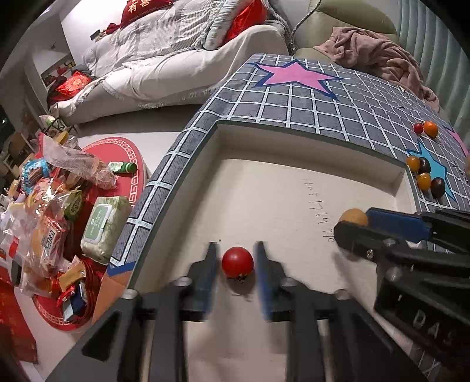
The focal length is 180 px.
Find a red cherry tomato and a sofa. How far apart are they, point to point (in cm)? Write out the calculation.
Red cherry tomato: at (237, 261), depth ≈ 10.7 cm
Sofa: at (176, 67), depth ≈ 77.9 cm
Gap across the image ≈ 86.4 cm
Depth gap = 77.9 − 10.7 = 67.2 cm
Total distance = √(gap across the image² + depth gap²) = √(86.4² + 67.2²) = 109.5 cm
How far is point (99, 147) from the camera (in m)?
0.572
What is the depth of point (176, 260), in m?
0.131
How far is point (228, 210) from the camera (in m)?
0.151
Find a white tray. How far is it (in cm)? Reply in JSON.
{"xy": [264, 147], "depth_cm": 17.8}
